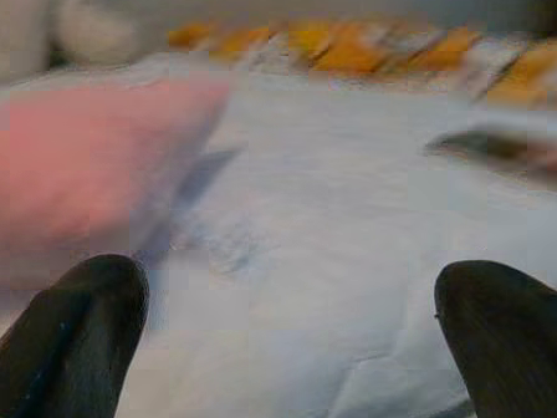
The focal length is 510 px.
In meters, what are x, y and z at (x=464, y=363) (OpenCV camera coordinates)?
(0.034, 0.029, 0.095)

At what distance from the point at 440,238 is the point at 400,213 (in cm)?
5.7

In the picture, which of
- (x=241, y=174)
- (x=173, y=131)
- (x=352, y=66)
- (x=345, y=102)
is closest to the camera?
(x=173, y=131)

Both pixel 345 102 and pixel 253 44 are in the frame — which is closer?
pixel 345 102

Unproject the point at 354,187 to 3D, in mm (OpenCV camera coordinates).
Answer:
(92, -26, 631)

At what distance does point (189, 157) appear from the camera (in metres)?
0.56

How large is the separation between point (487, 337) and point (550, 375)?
17 mm

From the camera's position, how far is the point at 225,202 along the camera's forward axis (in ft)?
1.95

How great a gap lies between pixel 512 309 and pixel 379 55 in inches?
40.64

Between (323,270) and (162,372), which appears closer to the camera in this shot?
(162,372)

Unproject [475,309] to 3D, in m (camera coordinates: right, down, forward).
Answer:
(0.034, 0.018, 0.090)

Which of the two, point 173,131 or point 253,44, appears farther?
point 253,44

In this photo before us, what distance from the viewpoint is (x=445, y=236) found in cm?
53.4

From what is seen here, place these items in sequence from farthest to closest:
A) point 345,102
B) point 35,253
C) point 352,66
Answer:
point 352,66, point 345,102, point 35,253

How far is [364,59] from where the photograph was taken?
3.494 feet

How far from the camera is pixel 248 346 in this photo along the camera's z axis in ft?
1.32

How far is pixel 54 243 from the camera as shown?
14.04 inches

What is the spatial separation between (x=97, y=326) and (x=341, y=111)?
33.86 inches

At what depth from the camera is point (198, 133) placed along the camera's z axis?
22.62 inches

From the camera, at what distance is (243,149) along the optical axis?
2.456 feet

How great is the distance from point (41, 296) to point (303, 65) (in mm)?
1123

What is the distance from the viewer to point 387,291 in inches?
18.26

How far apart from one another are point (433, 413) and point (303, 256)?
179 mm
